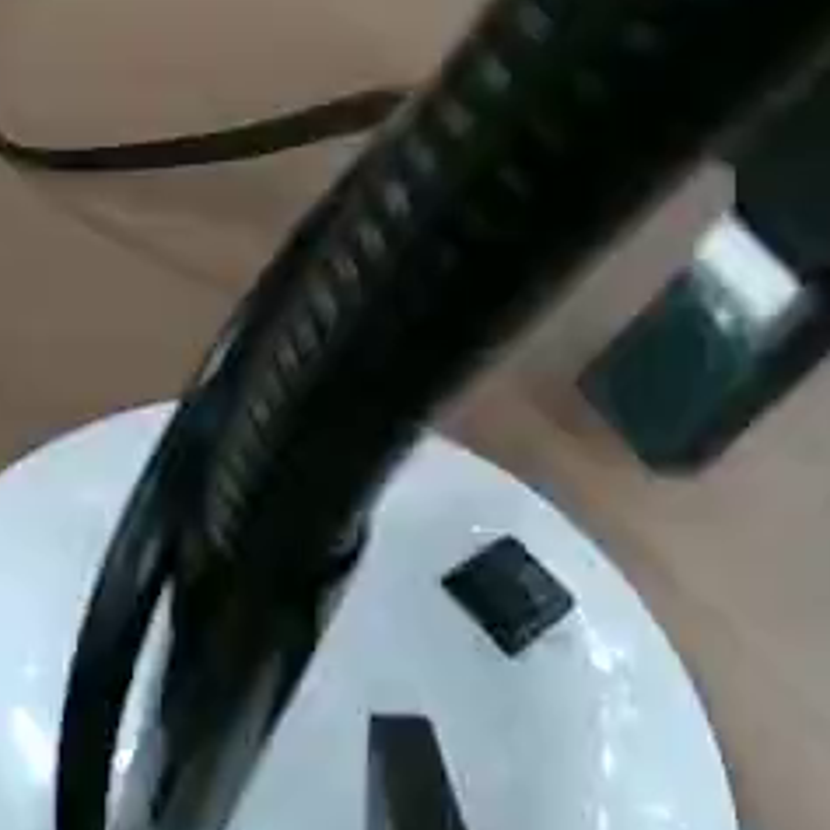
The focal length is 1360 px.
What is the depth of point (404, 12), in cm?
32.8
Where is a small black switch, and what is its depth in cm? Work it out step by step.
Location: (513, 600)
Opposite edges: (474, 558), (546, 630)
Size in pixels = √((546 − 474)² + (630 − 558)²) = 102 px
Actual size ≈ 1.6 cm
Depth = focal length × actual size / size in pixels = 1360 × 1.6 / 102 = 21.3 cm
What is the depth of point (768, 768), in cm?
22.8
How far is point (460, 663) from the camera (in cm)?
22.0
